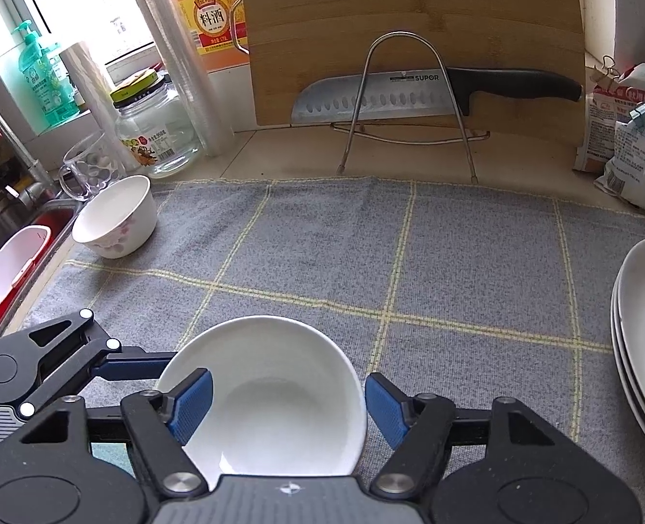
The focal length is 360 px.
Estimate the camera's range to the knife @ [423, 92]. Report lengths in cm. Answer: 30.9
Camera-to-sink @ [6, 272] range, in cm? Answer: 50.7
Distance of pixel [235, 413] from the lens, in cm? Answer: 15.7
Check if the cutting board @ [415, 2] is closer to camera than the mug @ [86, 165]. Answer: Yep
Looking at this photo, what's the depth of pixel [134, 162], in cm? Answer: 53.0
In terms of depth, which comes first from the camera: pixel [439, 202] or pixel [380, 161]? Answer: pixel [439, 202]
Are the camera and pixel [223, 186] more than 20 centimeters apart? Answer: Yep
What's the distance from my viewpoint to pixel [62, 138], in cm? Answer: 63.3
